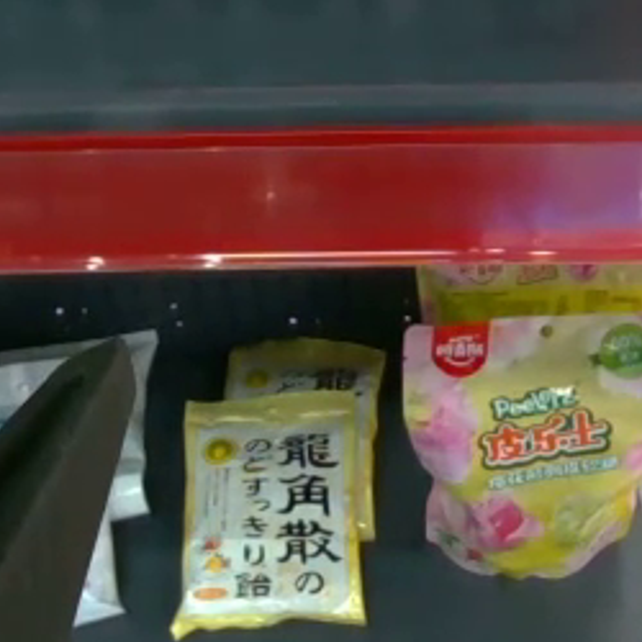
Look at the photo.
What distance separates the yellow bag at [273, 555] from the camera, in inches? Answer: 24.2
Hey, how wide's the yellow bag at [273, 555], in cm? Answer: 12.5
